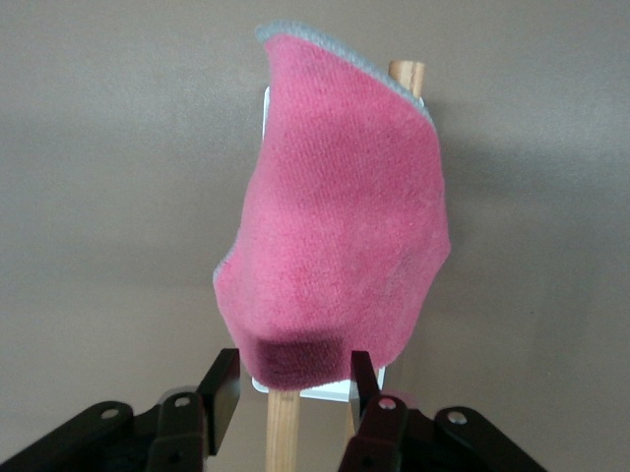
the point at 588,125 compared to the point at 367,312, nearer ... point at 367,312
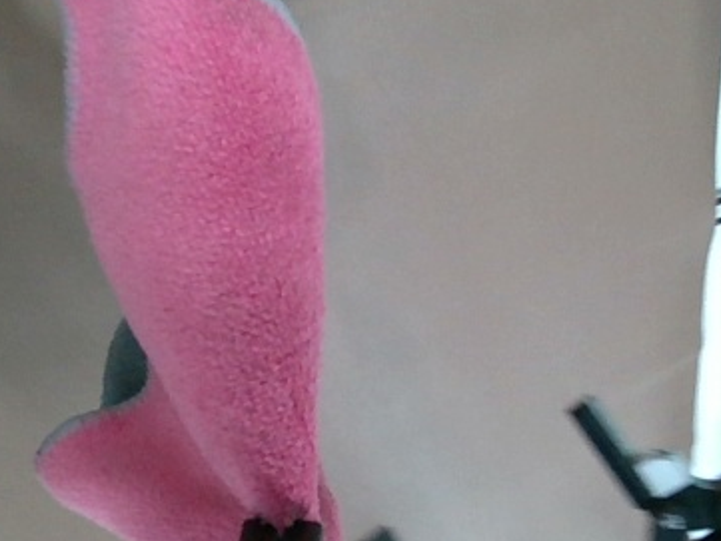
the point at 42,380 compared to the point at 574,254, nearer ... point at 42,380
